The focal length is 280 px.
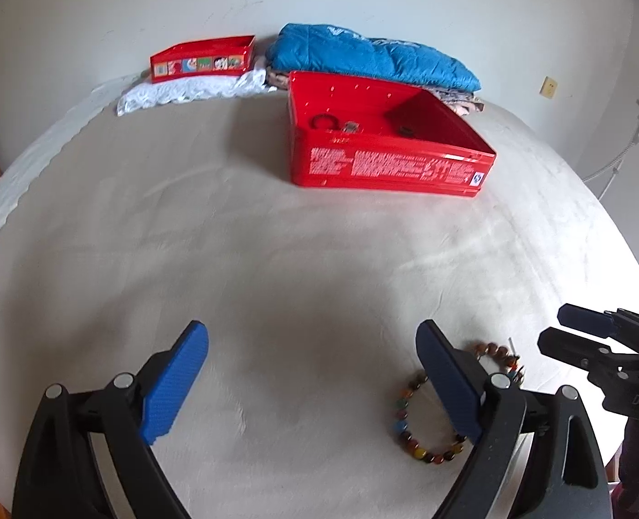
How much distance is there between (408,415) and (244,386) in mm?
110

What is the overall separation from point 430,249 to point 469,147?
19.3 centimetres

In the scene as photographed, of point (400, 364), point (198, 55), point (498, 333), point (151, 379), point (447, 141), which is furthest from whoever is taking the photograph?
point (198, 55)

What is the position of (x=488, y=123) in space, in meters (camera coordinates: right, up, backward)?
(0.432, 0.342, -0.558)

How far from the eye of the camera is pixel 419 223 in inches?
10.80

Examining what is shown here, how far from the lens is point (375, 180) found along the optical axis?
0.290 metres

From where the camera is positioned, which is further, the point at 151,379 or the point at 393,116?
the point at 393,116

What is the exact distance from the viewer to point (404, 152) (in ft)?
0.867

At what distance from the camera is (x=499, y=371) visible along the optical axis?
18.1 centimetres

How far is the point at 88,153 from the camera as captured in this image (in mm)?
304

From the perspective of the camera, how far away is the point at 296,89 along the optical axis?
15.55 inches

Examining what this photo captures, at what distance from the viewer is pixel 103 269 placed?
0.640 feet

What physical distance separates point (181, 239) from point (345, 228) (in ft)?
0.488

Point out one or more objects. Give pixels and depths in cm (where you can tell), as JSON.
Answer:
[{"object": "folded blue quilt", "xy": [375, 58], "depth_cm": 45.0}, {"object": "red lid", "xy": [201, 58], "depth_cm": 43.1}, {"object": "multicolored bracelet", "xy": [403, 424]}]

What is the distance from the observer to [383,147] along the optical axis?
0.258 metres

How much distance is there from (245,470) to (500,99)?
3.924ft

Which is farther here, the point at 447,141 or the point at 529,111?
the point at 529,111

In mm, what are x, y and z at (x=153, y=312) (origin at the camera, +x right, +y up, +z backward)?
(-124, -40, -182)
